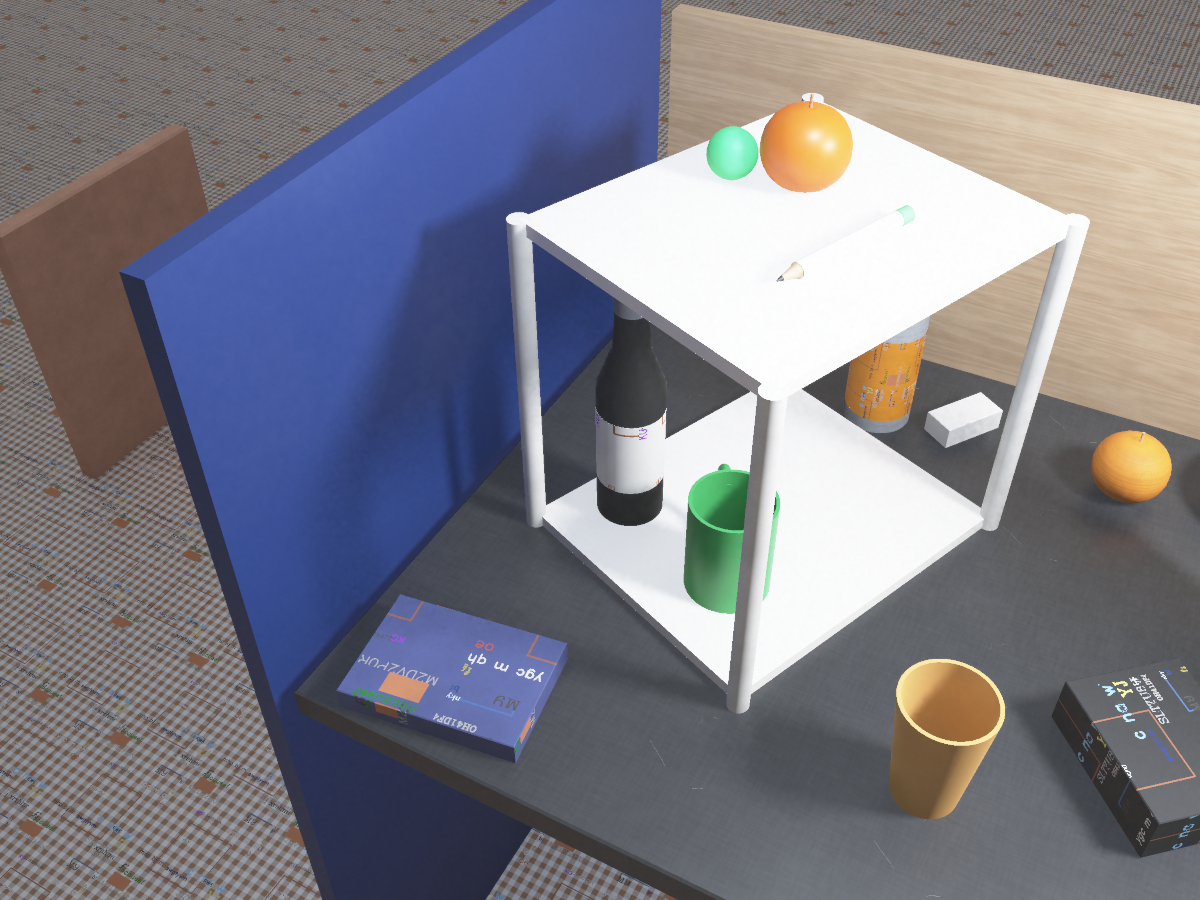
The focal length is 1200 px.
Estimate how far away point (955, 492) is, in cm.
110.0
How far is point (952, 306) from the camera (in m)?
1.249
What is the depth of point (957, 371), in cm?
125.4
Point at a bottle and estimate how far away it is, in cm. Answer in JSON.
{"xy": [630, 424], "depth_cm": 99.2}
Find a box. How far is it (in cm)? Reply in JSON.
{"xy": [455, 677], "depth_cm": 93.5}
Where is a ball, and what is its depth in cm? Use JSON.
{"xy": [732, 153], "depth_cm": 89.7}
